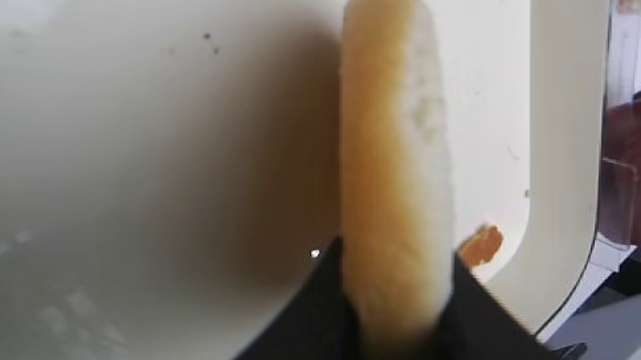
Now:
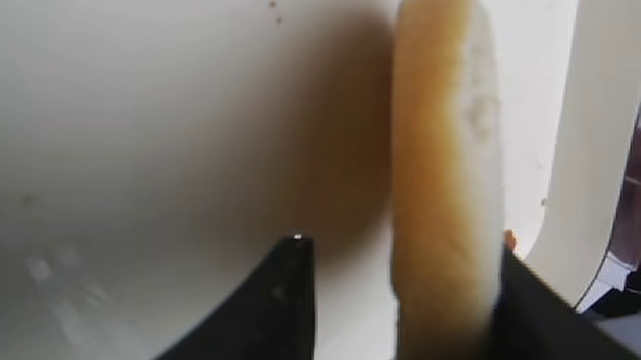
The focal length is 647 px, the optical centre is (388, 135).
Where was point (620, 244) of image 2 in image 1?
[609, 225]
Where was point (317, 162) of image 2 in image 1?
[279, 184]
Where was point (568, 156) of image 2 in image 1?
[544, 145]
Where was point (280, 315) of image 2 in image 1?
on the gripper
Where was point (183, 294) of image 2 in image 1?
[159, 331]
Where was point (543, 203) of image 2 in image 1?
[527, 194]
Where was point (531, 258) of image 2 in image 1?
[521, 251]
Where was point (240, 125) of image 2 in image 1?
[192, 158]
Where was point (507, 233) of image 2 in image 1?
[492, 229]
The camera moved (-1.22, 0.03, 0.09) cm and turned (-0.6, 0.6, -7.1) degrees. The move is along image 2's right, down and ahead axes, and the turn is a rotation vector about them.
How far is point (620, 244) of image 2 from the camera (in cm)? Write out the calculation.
Match in image 1: (609, 225)
Lens distortion: small
Without the rotation = (609, 225) rotated by (0.6, -0.6, 7.1) degrees = (589, 244)
Parallax in x = 589 − 620 = -31 px
Pixels from centre = 589 − 388 = 201 px
Depth = (focal length × move right − pixels from centre × move ahead) / parallax = (647 × (-1.22) − 201 × 0.09) / (-31) = (-789.34 − 18.09) / (-31) = -807.43 / (-31) = 26.0 cm
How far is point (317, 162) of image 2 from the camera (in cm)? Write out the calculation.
Match in image 1: (279, 184)
Lens distortion: small
Without the rotation = (279, 184) rotated by (0.6, -0.6, 7.1) degrees = (267, 163)
Parallax in x = 267 − 317 = -50 px
Pixels from centre = 267 − 388 = -121 px
Depth = (focal length × move right − pixels from centre × move ahead) / parallax = (647 × (-1.22) − (-121) × 0.09) / (-50) = (-789.34 − (-10.89)) / (-50) = -778.45 / (-50) = 15.6 cm
